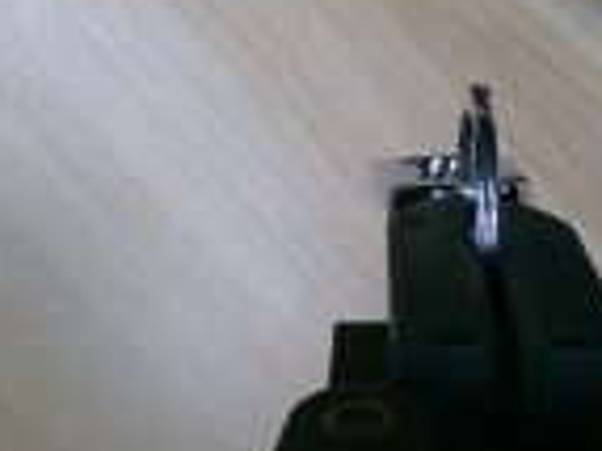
### So how far is the point at (x=515, y=132) from the point at (x=174, y=410) (inches)? Round it.
5

### So how far is the point at (x=18, y=440) from the point at (x=258, y=246) (inches)? Round it.
3

### So how far is the point at (x=549, y=373) from the point at (x=271, y=427) (inches)? Round it.
7

### Compare the depth of the point at (x=549, y=373) and the point at (x=18, y=440); which is closer to the camera?
point at (x=549, y=373)

### Looking at this photo, what's the depth of the point at (x=258, y=246) (inches)? Round it.
10

### Guess how far the point at (x=271, y=427) is from the lens. Use inches. Round it.
10

